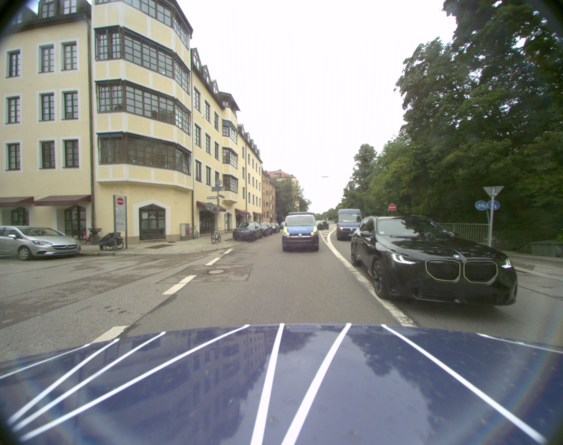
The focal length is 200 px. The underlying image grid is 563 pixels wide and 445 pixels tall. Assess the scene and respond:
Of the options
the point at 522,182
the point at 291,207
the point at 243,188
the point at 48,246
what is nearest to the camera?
the point at 48,246

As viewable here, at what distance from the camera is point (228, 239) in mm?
17357

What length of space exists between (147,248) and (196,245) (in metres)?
2.82

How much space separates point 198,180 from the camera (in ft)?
58.5

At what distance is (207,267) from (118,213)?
22.8ft

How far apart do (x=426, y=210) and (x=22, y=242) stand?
98.2 feet

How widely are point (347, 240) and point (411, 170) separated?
722cm

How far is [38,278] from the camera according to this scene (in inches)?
241

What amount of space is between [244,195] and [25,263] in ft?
82.2

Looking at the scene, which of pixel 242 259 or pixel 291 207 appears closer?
pixel 242 259

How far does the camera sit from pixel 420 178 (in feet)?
47.5

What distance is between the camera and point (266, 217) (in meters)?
48.4

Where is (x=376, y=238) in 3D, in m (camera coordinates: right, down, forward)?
(2.79, 0.41, 5.84)

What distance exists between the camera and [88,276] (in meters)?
6.36

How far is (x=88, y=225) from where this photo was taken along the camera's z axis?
12.9m

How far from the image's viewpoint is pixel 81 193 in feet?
42.3

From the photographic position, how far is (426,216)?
70.8ft

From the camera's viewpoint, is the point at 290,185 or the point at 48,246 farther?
the point at 290,185

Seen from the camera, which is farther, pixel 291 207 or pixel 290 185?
pixel 290 185

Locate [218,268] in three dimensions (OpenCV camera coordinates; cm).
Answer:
(-231, 159, 713)

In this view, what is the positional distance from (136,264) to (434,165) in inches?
710

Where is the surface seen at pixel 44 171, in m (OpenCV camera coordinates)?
(-15.86, -3.55, 13.15)

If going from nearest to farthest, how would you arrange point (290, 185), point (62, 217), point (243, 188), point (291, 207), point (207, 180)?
1. point (62, 217)
2. point (207, 180)
3. point (243, 188)
4. point (291, 207)
5. point (290, 185)
